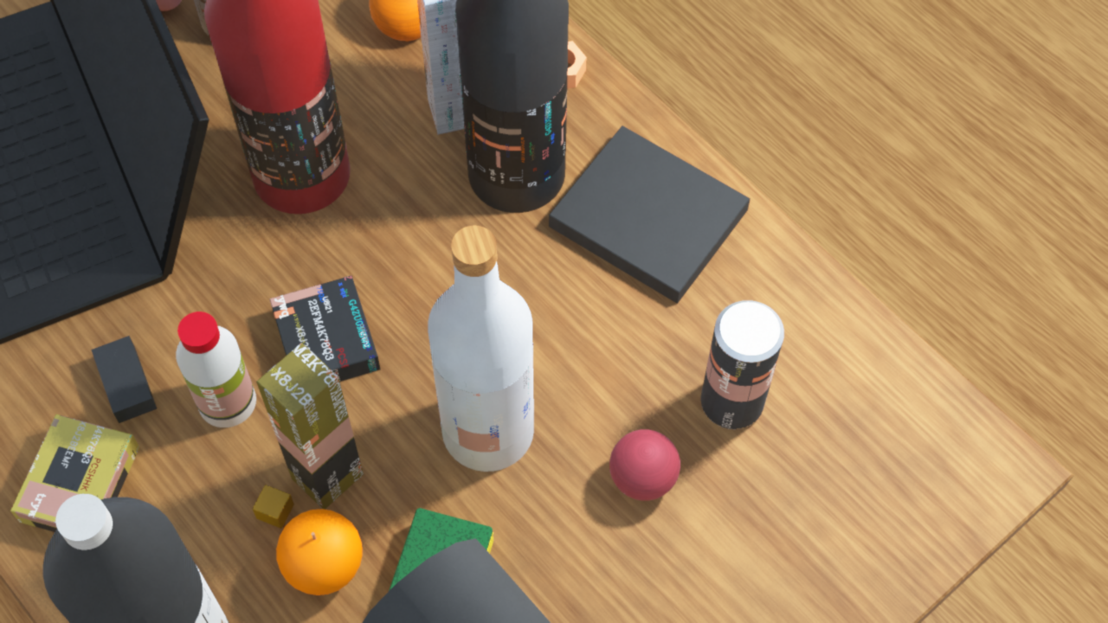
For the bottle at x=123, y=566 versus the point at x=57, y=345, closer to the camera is the bottle at x=123, y=566.
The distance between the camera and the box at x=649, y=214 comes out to 1.42 metres.
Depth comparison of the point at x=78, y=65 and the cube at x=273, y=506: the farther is the point at x=78, y=65.
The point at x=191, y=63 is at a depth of 1.52 metres.
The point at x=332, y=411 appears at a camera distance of 1.19 metres.
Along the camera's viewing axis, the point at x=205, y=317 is 1.24 metres out.
